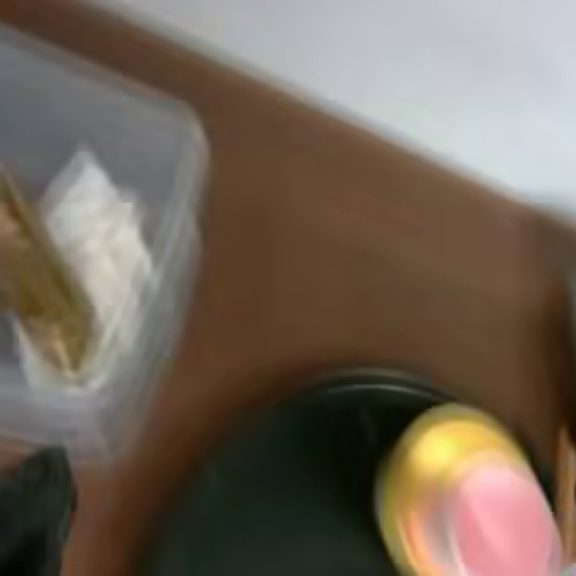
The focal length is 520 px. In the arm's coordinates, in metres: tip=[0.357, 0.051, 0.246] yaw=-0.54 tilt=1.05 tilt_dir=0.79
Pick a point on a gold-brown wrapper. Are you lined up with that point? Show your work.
Gold-brown wrapper: pixel (31, 279)
Spot straight below the gripper: (153, 559)
Offset right in the image ≈ -0.102 m
Offset up in the image ≈ 0.147 m
Image right, in the arm's axes = (cos(yaw), sin(yaw)) = (cos(-0.54), sin(-0.54)) = (0.858, -0.514)
Image up, in the arm's axes = (-sin(yaw), cos(yaw)) = (0.514, 0.858)
Move = offset right × image right + offset up × image up = -0.102 × (0.858, -0.514) + 0.147 × (0.514, 0.858) = (-0.012, 0.179) m
Goal = tip + move = (0.357, 0.051) + (-0.012, 0.179) = (0.345, 0.230) m
Distance to move = √((-0.012)² + 0.179²) = 0.179 m
Lined up (within 0.02 m)? 0.179 ≥ 0.02, so no
